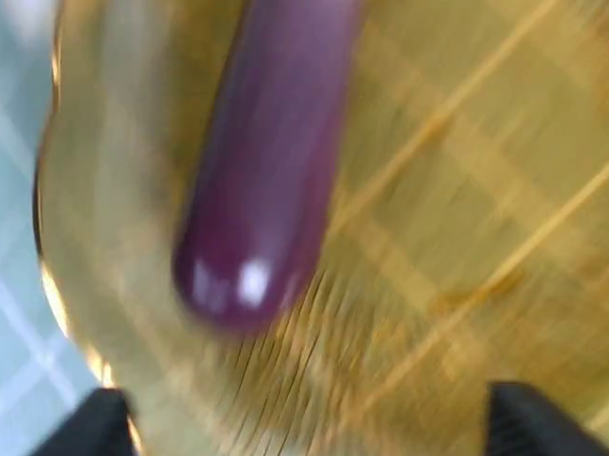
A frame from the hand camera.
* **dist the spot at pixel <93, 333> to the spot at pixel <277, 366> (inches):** 2
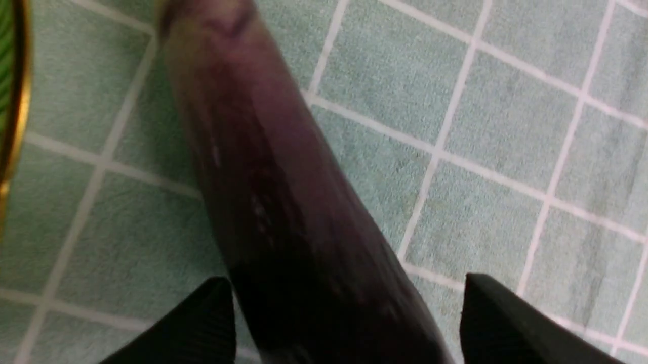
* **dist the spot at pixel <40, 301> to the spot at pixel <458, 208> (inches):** 5
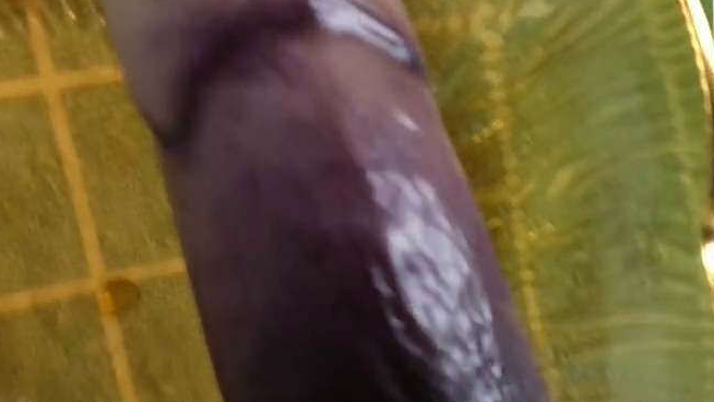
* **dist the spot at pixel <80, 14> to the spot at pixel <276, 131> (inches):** 5
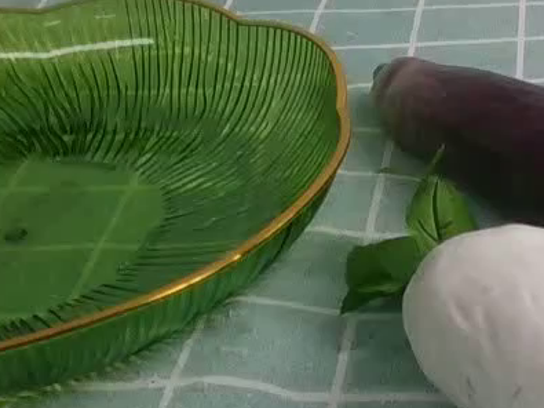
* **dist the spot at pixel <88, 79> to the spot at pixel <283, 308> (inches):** 7
